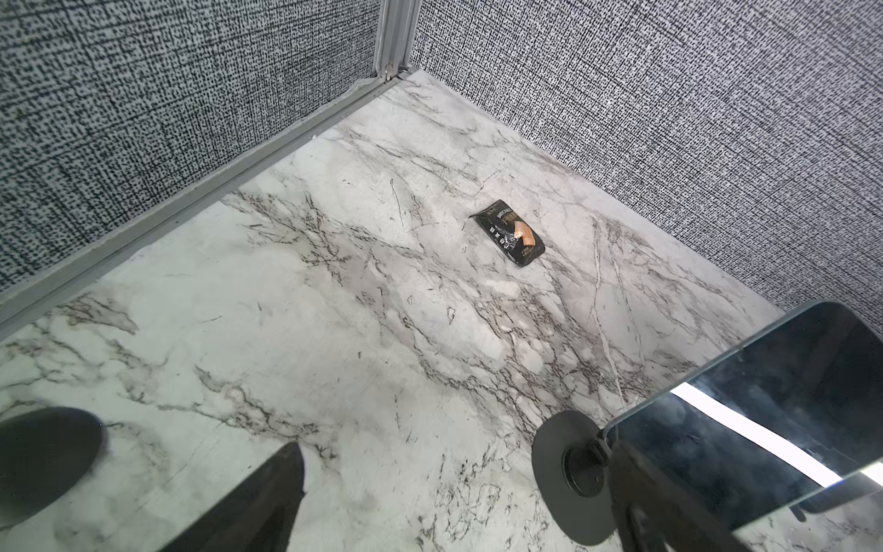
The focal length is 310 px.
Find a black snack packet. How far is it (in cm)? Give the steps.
Position in the image: (519, 242)
Edge pixels: (486, 208), (535, 258)
Apparent span = √((535 − 486)² + (258 − 208)²) = 70 px
Real span ≈ 7.2 cm
Distance = focal length × real span ÷ apparent span = 310 × 7.2 ÷ 70 = 31.9 cm
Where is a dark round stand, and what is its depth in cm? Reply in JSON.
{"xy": [568, 457], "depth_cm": 23.8}
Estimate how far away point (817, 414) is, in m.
0.160
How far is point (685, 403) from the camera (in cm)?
17.8
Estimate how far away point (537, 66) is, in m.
0.448
